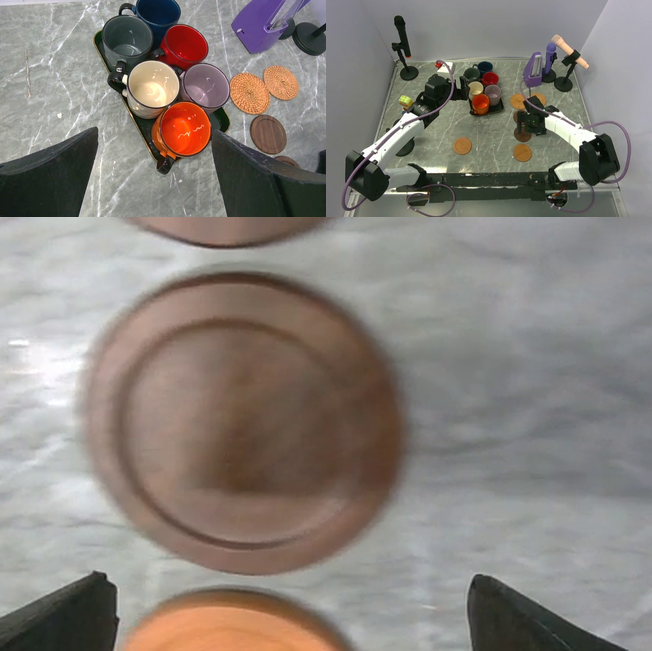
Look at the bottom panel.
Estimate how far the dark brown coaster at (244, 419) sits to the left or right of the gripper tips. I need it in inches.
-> left: 0.6in
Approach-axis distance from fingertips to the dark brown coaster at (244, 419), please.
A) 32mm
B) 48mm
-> B
